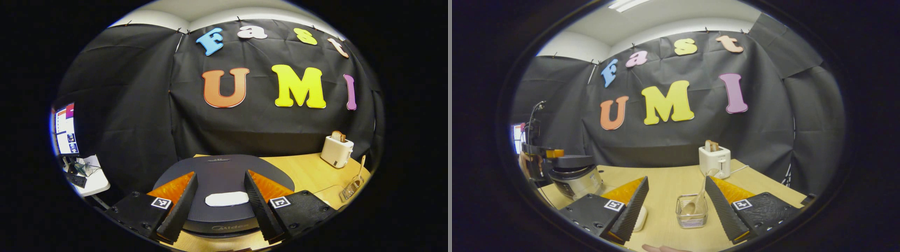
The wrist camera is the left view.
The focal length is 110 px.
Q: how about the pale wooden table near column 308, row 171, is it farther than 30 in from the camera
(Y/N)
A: N.
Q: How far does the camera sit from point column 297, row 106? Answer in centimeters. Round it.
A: 52 cm.
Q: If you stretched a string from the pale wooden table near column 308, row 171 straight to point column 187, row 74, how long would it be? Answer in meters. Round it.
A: 1.04 m.
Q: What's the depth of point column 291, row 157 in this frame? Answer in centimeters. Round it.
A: 58 cm.
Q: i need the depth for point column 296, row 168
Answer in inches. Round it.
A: 17 in.
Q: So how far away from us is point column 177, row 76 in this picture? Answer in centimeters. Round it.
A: 73 cm.
